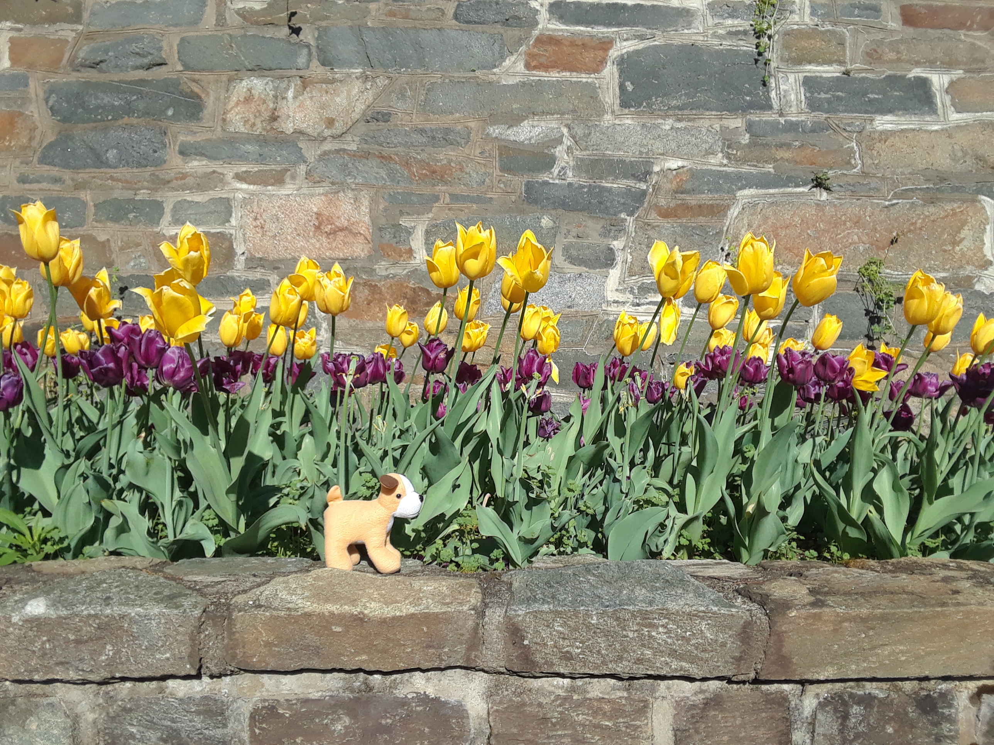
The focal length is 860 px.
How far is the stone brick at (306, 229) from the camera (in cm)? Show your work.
Endpoints: (241, 228), (370, 222)
True size ≈ 35.1 cm
Size in the image = sqrt((370 - 241)^2 + (228 - 222)^2) = 129 px
Depth = focal length * true size / size in the image = 860 * 35.1 / 129 = 234.0 cm
